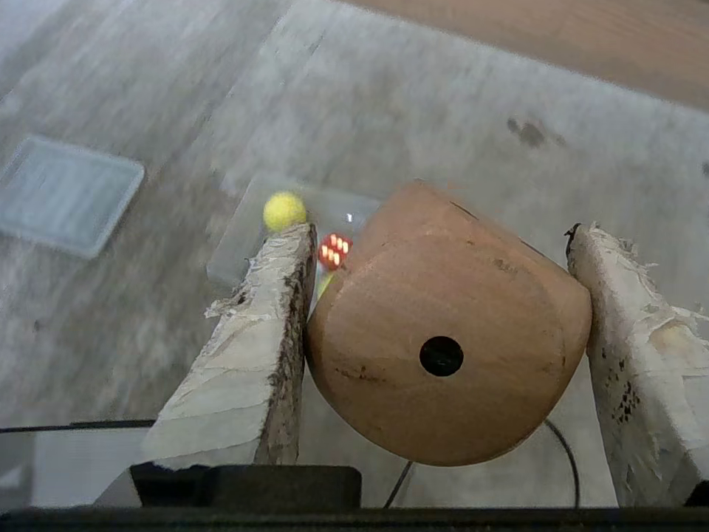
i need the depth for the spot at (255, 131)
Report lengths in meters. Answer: 0.877 m
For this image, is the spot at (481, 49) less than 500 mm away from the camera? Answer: no
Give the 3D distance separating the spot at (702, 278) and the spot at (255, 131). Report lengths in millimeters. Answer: 764 mm
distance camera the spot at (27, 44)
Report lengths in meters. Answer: 1.070 m
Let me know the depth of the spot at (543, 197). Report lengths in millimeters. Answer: 727 mm
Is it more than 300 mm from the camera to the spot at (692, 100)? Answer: yes
